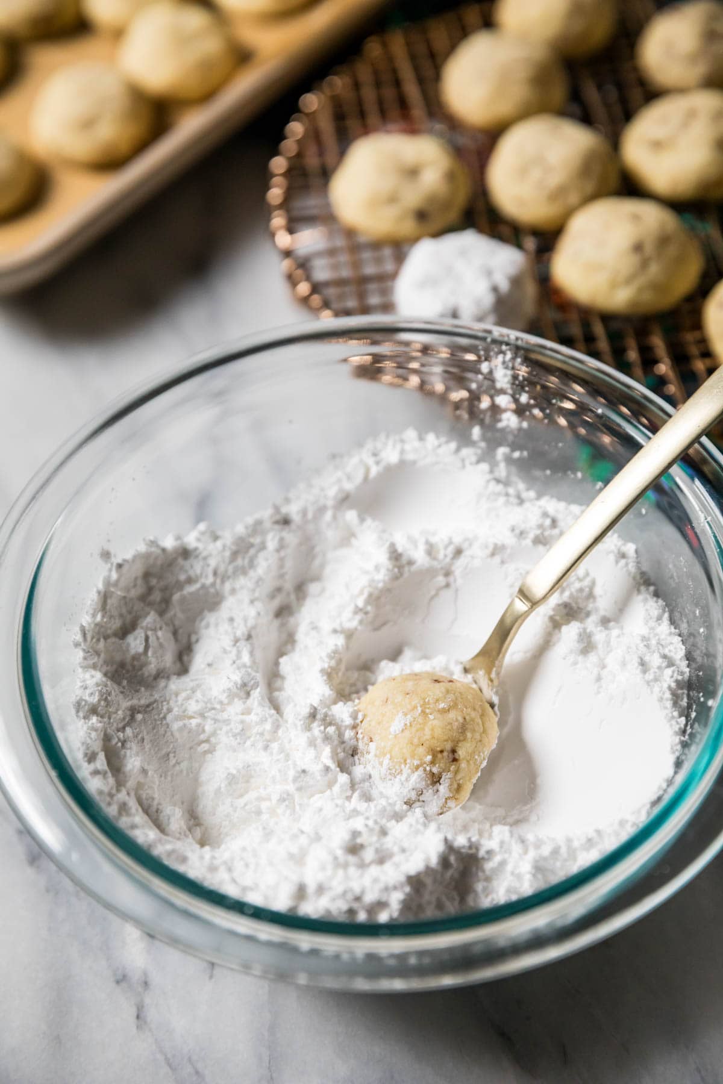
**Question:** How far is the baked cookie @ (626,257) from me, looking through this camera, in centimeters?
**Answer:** 39.1 centimeters.

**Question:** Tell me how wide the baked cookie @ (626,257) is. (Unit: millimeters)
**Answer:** 41 millimeters.

